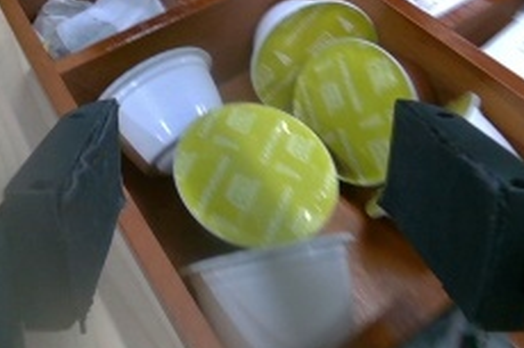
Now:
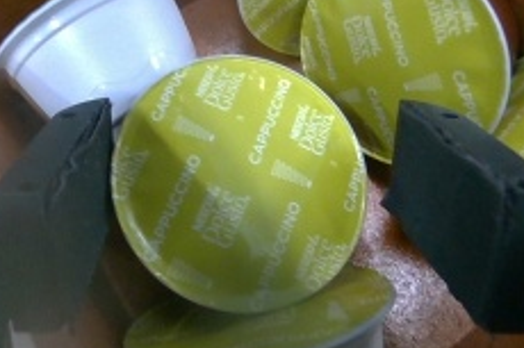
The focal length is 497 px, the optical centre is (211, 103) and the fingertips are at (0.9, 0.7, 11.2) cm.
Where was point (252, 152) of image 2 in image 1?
[262, 157]
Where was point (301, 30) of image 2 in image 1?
[294, 98]
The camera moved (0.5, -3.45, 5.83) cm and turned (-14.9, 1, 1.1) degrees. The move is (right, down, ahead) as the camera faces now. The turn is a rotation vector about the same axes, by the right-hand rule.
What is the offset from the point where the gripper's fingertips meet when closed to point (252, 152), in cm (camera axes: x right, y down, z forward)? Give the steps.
Same point in image 1: (262, 157)
Lens distortion: small
Without the rotation = (262, 157) rotated by (14.9, -1, -1.1) degrees = (253, 26)
Parallax in y = 26 - 152 = -126 px
Pixels from centre = 26 - 103 = -77 px
Depth = (focal length * move down - pixels from centre * move ahead) / parallax = (497 * (-3.45) - (-77) * 5.83) / (-126) = (-1714.65 - (-448.91)) / (-126) = -1265.74 / (-126) = 10.0 cm
Right of the camera = (x - centre x) * depth / focal length = (252 - 211) * 10.0 / 497 = 0.8 cm
Down from the camera = (y - centre y) * depth / focal length = (152 - 103) * 10.0 / 497 = 1.0 cm
From the fingertips = (right, down, depth) - fingertips = (0.8, 1.0, 10.0) - (0.9, 0.7, 11.2) = (-0.1, 0.3, -1.2) cm
Would the fingertips close on that exact spot? yes
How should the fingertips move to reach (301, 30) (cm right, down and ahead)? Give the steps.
Same point in image 1: (294, 98)
Lens distortion: small
Without the rotation = (294, 98) rotated by (14.9, -1, -1.1) degrees = (287, -36)
Parallax in y = -36 - 30 = -66 px
Pixels from centre = -36 - 103 = -139 px
Depth = (focal length * move down - pixels from centre * move ahead) / parallax = (497 * (-3.45) - (-139) * 5.83) / (-66) = (-1714.65 - (-810.37)) / (-66) = -904.28 / (-66) = 13.7 cm
Right of the camera = (x - centre x) * depth / focal length = (301 - 211) * 13.7 / 497 = 2.5 cm
Down from the camera = (y - centre y) * depth / focal length = (30 - 103) * 13.7 / 497 = -2.0 cm
From the fingertips = (right, down, depth) - fingertips = (2.5, -2.0, 13.7) - (0.9, 0.7, 11.2) = (1.6, -2.7, 2.5) cm
Would the fingertips close on that exact spot? no
